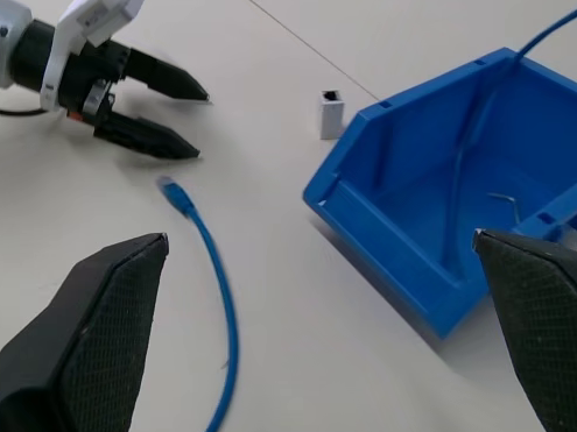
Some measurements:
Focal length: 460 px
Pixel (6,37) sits 30.3 centimetres from the camera.
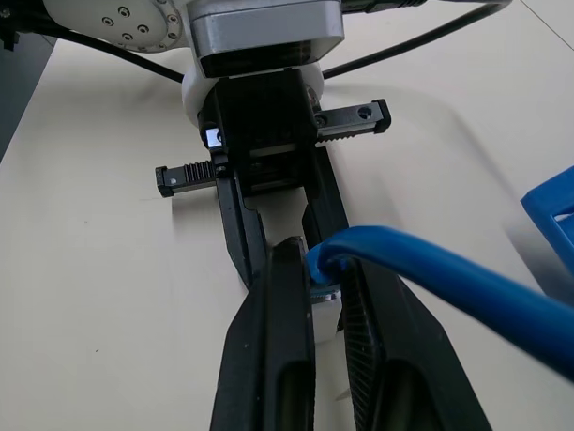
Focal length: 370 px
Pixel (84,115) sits 22.5 centimetres from the camera.
